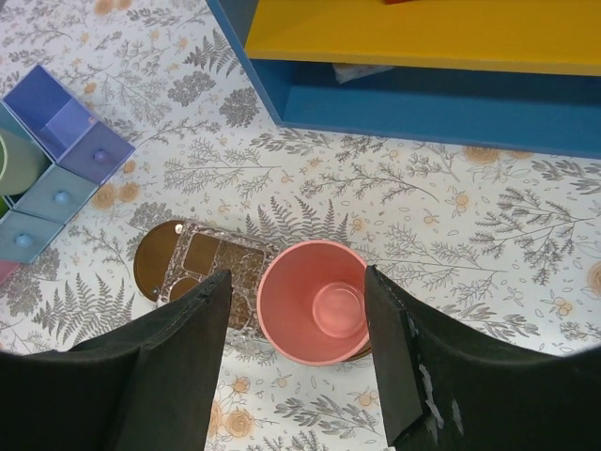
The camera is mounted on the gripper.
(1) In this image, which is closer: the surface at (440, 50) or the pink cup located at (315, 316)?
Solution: The surface at (440, 50).
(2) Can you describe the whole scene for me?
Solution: Two dark gripper fingers reach in from the bottom, on either side of a pink cup on a floral-patterned surface. Beside and partly behind the cup is a brown and clear object with several compartments. A blue and yellow shelf-like unit is at the top right, and small blue and purple drawers sit at the left edge.
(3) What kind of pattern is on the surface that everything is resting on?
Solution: It has a print of grey leaves and sprigs with tan flowers on a pale background.
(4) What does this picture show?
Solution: It shows a gripper's two dark fingers around a pink cup on a flower-patterned surface, with small coloured drawers and a blue and yellow shelf-like unit nearby.
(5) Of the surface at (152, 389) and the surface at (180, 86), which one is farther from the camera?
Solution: The surface at (180, 86).
